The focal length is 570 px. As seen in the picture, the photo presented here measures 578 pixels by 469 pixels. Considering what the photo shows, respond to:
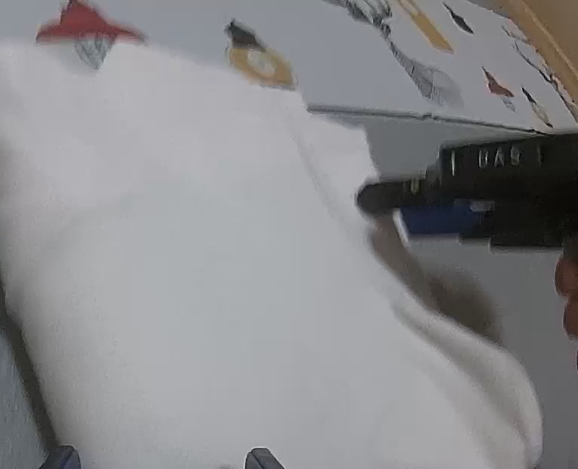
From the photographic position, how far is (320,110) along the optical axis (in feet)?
1.434

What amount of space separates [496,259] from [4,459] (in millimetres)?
424

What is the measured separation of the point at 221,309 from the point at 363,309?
0.074m

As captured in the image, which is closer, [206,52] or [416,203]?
[416,203]

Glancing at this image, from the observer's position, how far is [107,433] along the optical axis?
7.30 inches

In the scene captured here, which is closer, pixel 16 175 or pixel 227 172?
pixel 16 175

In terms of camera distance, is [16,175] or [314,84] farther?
[314,84]

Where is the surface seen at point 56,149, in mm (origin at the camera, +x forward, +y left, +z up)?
(243, 105, 42)

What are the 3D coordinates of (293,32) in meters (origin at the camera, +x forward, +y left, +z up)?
(0.490, -0.010, 0.183)

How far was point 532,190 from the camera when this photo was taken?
243 millimetres

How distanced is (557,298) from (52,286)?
0.487 metres

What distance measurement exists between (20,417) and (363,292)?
0.171 meters

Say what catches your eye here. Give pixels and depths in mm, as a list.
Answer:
- white garment [181, 242]: 249 mm

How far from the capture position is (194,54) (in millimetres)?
388

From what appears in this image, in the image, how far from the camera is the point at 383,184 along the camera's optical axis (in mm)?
297

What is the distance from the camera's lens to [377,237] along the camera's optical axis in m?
0.315

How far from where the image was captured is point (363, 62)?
53.7 cm

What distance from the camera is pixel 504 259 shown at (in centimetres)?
48.9
